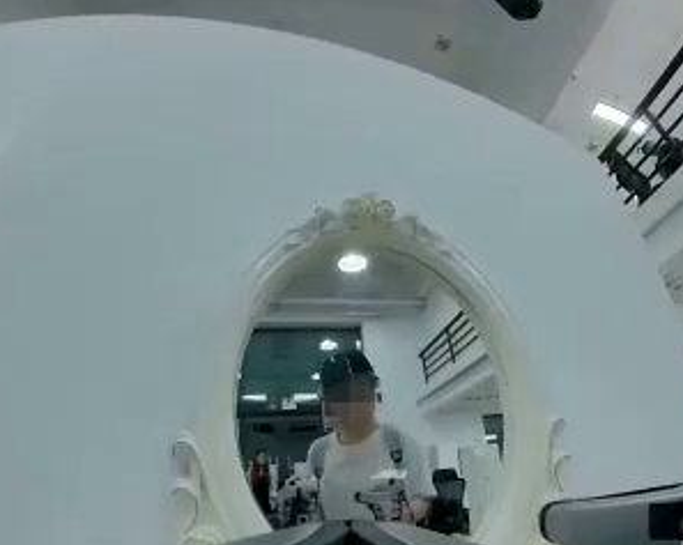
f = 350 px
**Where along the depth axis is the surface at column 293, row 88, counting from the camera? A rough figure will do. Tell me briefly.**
96 centimeters or so.

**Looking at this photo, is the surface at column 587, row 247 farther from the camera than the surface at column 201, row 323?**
yes

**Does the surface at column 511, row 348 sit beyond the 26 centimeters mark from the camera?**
yes

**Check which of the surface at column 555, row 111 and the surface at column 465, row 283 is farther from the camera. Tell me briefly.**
The surface at column 555, row 111, by depth.

